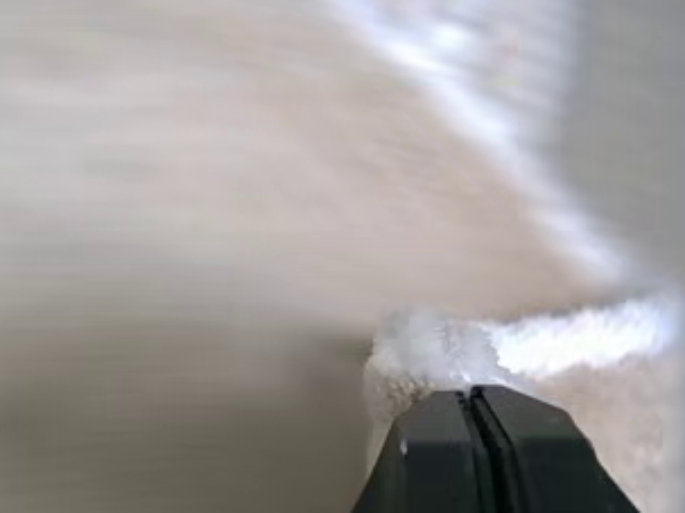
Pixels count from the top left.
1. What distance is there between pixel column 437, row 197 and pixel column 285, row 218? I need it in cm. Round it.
They're about 3 centimetres apart.
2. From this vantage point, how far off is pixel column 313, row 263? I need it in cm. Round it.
The depth is 17 centimetres.
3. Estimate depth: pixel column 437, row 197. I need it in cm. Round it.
I'd estimate 18 centimetres.
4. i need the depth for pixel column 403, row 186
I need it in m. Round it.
Roughly 0.19 metres.
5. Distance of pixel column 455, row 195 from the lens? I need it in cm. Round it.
Maybe 18 centimetres.
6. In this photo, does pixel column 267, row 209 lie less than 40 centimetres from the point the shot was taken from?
yes
